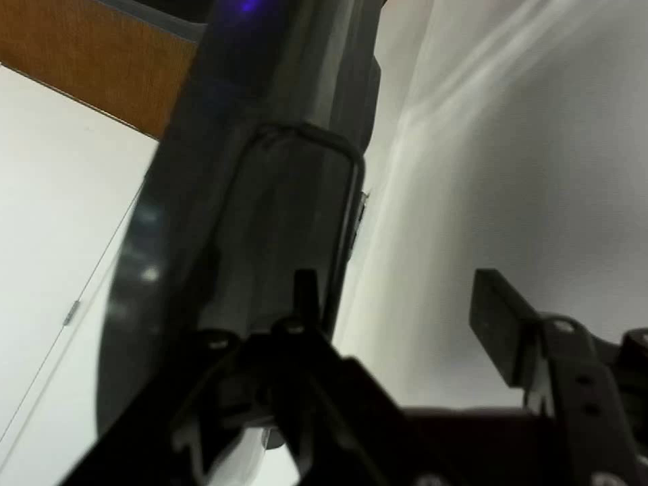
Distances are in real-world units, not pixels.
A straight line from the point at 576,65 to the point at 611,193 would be 18.7 centimetres long.
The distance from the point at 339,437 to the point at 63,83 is 285.2 centimetres.
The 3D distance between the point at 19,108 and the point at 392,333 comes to 257.1 centimetres.
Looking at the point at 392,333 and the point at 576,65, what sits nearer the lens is the point at 576,65.
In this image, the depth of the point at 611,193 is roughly 42.0 centimetres.
